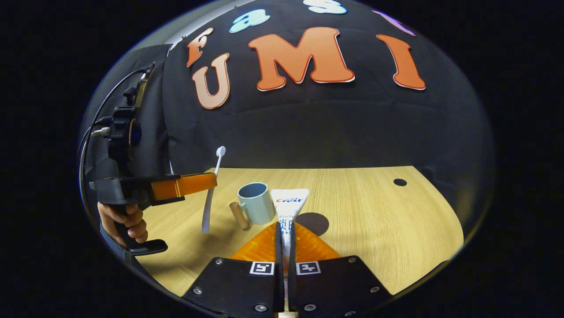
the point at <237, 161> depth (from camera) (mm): 735
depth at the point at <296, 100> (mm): 468
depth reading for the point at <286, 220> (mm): 138
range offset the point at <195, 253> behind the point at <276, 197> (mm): 45
